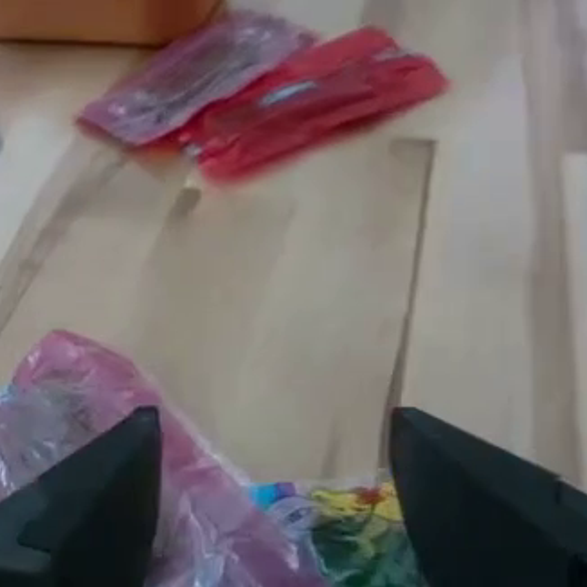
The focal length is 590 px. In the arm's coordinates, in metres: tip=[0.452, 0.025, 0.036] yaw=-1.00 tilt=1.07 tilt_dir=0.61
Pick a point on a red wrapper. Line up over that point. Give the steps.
Red wrapper: pixel (353, 80)
Spot straight below the gripper: (280, 506)
Error right in the picture ≈ 0.040 m
Error up in the picture ≈ 0.175 m
Picture right, in the arm's axes = (cos(yaw), sin(yaw)) = (cos(-1.00), sin(-1.00)) = (0.540, -0.841)
Picture up, in the arm's axes = (-sin(yaw), cos(yaw)) = (0.841, 0.540)
Move = error right × picture right + error up × picture up = 0.040 × (0.540, -0.841) + 0.175 × (0.841, 0.540) = (0.169, 0.061) m
Goal = tip + move = (0.452, 0.025) + (0.169, 0.061) = (0.621, 0.086) m
Distance to move = √(0.169² + 0.061²) = 0.180 m
Lined up to begin with (within 0.02 m)? 0.180 ≥ 0.02, so no
